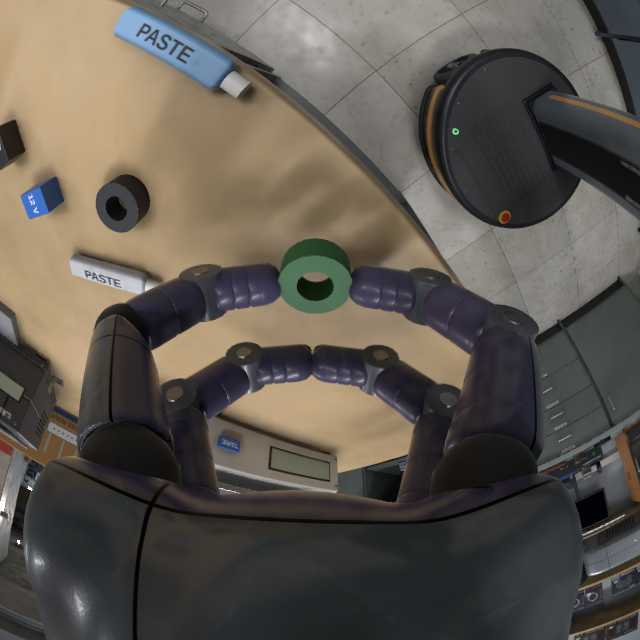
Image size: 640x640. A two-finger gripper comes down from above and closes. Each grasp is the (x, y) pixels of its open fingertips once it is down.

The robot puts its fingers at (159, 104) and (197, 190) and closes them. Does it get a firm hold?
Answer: No

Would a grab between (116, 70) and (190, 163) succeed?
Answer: No

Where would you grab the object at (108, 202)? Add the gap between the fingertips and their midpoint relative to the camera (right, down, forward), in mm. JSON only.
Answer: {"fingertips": [[103, 165], [150, 234]], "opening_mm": 54, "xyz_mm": [-113, -70, 126]}

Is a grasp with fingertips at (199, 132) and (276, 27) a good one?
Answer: Yes

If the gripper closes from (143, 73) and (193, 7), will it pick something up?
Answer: Yes

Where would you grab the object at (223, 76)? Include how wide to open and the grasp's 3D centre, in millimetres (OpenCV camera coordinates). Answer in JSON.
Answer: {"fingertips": [[160, 85], [212, 15]], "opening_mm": 42, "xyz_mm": [-61, -121, 73]}

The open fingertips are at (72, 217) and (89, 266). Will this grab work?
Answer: No

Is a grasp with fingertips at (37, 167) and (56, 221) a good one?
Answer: Yes

